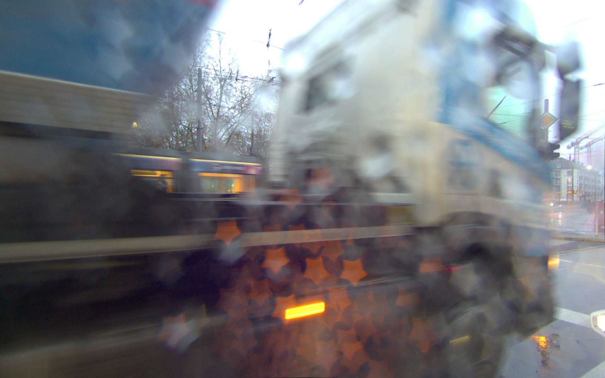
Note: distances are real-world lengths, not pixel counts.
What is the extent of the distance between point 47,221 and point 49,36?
1377 mm

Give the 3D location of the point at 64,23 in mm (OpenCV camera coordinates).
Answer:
(-917, -615, 1185)

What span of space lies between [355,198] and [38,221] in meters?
2.09

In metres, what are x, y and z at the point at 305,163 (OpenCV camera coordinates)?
(0.01, -0.21, 2.40)

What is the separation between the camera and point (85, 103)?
5.01 feet

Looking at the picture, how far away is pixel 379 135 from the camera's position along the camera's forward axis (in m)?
1.64

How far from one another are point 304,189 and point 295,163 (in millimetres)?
211

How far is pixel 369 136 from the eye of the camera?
5.68 ft

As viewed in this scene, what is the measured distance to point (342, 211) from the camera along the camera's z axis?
7.08 ft

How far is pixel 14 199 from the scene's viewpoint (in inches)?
42.2

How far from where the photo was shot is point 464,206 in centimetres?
200

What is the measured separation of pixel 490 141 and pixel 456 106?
1.49 ft

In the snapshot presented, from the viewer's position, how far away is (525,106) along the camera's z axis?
2.57 meters

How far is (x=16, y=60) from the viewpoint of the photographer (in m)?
1.11

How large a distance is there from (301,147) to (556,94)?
1858 millimetres

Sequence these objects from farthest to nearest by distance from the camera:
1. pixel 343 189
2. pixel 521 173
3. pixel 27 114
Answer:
pixel 521 173 > pixel 343 189 > pixel 27 114

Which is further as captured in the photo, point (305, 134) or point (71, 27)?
point (305, 134)

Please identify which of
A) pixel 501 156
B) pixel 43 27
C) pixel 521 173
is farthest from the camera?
pixel 521 173

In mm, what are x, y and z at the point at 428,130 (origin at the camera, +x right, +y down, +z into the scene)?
(674, -316, 1691)

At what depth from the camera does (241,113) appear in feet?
11.9

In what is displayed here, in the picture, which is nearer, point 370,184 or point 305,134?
point 370,184

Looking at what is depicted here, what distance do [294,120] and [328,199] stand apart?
2.51 ft

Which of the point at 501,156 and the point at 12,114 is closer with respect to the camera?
the point at 12,114
